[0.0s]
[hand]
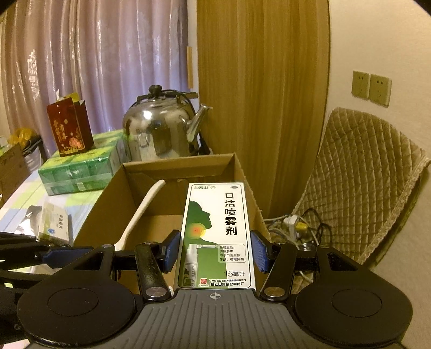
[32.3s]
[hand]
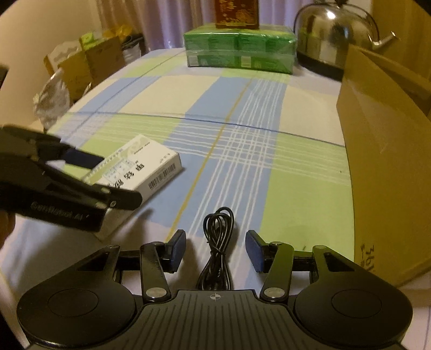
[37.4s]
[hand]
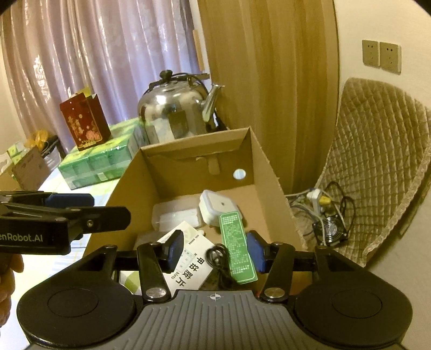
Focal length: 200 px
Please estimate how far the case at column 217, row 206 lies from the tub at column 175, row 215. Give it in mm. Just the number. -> 105
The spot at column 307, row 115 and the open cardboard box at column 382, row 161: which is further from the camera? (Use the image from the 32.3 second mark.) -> spot at column 307, row 115
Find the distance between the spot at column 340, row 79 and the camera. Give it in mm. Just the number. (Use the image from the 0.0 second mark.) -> 570
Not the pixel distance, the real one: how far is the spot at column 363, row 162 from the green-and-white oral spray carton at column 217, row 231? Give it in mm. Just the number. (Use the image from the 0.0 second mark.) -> 567
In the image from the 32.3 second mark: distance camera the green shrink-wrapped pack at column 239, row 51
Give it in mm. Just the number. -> 386
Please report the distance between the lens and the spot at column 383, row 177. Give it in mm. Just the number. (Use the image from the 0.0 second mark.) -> 402
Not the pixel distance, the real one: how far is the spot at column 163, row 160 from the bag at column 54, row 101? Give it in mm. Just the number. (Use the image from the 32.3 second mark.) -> 1135
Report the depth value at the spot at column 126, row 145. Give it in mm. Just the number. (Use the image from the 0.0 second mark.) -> 548
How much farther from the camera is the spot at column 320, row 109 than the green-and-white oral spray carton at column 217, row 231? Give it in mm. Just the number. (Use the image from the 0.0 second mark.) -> 552
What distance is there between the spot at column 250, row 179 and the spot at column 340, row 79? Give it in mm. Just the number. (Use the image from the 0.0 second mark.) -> 560
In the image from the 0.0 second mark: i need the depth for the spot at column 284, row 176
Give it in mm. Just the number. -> 851
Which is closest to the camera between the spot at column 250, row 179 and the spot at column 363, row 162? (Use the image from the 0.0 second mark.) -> spot at column 363, row 162
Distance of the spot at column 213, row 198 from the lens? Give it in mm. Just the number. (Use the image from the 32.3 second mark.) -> 201
